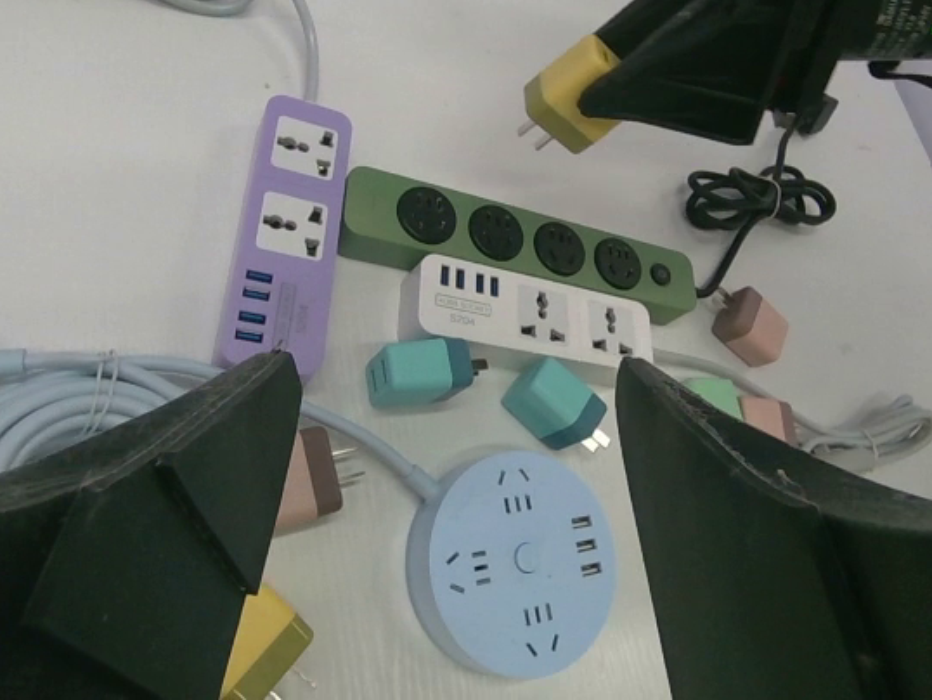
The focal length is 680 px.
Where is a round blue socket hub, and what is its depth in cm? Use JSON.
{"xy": [510, 548], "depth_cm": 33.7}
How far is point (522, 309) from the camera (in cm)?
39.3
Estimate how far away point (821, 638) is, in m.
0.060
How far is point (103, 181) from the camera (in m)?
0.344
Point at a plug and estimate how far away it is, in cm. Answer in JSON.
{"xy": [556, 406], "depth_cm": 36.9}
